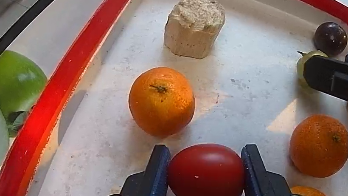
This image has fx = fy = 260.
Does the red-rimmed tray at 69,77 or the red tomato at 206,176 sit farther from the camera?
the red-rimmed tray
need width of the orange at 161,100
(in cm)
approx. 3.3 cm
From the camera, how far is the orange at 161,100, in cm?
approx. 12.2 cm
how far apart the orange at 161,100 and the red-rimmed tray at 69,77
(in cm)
approx. 5.4 cm
